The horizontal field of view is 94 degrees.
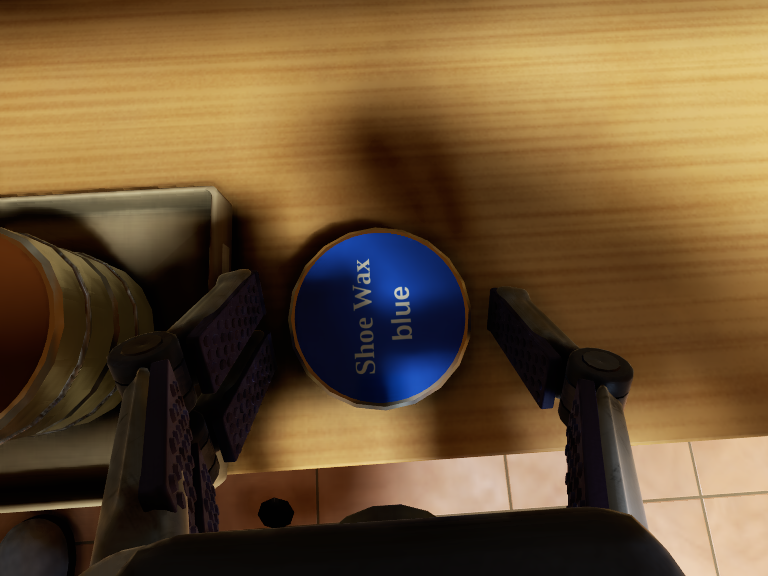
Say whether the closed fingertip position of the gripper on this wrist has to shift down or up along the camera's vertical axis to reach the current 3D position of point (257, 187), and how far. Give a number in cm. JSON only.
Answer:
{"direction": "up", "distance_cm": 6.4}

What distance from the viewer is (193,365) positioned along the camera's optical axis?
0.304 ft

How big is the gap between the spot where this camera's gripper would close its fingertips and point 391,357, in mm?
12

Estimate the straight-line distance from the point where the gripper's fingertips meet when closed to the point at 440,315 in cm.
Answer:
2.5

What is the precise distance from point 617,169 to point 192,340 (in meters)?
0.199

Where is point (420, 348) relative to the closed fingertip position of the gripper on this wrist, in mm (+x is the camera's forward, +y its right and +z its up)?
(4, 15, -8)

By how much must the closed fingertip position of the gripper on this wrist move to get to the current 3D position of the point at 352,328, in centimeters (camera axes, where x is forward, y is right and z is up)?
(0.5, -1.1, 0.0)

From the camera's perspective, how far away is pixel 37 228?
0.547ft

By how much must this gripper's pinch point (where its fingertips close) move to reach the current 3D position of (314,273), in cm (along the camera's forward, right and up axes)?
(0.9, -2.6, 2.1)

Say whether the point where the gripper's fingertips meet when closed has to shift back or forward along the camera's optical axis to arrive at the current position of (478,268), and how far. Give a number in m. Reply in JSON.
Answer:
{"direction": "forward", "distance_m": 0.035}

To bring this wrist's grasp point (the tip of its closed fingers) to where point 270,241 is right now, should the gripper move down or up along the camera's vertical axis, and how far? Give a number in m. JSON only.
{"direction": "up", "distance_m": 0.037}

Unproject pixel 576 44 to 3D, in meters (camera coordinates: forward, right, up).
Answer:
(0.192, 0.103, 0.131)

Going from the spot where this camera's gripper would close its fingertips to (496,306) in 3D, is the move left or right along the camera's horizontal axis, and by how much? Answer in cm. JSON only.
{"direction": "right", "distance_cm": 4.4}

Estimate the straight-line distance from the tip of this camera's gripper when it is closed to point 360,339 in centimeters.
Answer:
1.0

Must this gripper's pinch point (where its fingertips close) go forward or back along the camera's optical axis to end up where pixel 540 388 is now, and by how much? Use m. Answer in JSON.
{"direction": "back", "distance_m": 0.030}

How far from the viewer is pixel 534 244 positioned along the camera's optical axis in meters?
0.170

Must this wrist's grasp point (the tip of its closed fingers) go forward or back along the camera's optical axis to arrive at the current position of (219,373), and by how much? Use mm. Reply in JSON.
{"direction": "back", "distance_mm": 32}

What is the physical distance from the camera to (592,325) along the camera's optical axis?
16.2cm

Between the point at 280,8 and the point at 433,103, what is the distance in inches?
3.97

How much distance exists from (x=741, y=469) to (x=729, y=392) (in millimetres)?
635
